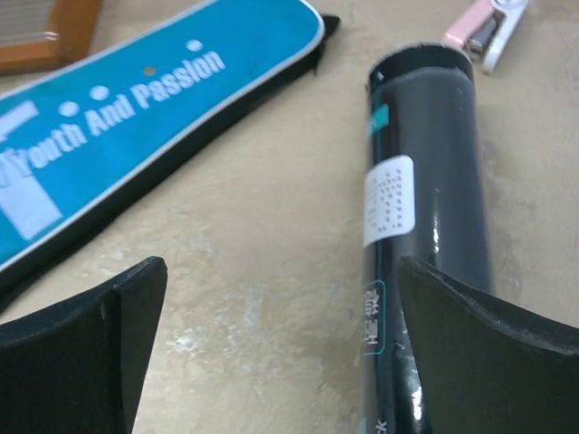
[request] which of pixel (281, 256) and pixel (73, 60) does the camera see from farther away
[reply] Pixel (73, 60)
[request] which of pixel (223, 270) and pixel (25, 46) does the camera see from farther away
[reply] Pixel (25, 46)
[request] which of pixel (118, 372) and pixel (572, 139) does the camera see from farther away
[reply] Pixel (572, 139)
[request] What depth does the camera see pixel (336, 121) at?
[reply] Approximately 29.5 cm
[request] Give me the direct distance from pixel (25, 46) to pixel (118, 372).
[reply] Approximately 35.2 cm
